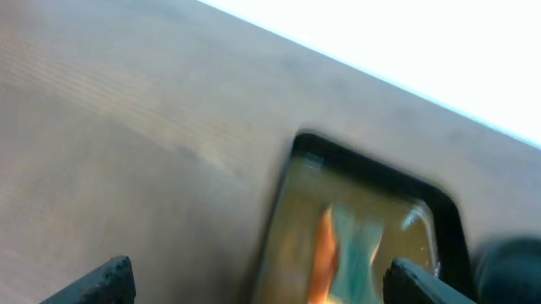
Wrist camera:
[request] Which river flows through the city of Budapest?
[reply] The Danube flows through Budapest.
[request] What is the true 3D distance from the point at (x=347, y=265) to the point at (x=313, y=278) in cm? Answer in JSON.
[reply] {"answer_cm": 3}
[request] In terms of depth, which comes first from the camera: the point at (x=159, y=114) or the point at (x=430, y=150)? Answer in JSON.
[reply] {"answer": "point at (x=159, y=114)"}
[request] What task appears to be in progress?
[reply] The gripper appears to be approaching a container, possibly to pick up or place an item.
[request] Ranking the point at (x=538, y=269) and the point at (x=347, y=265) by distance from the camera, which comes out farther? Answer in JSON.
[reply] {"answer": "point at (x=538, y=269)"}
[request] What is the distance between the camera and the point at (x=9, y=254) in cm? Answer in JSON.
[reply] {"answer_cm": 22}
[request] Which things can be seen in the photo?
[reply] Gripper fingers, a dark-rimmed tray with coloured items, a dark rounded object, a grey-brown surface
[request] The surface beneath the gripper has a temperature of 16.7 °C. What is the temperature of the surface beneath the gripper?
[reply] 16.7 °C
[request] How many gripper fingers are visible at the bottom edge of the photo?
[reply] Two gripper fingers are visible.
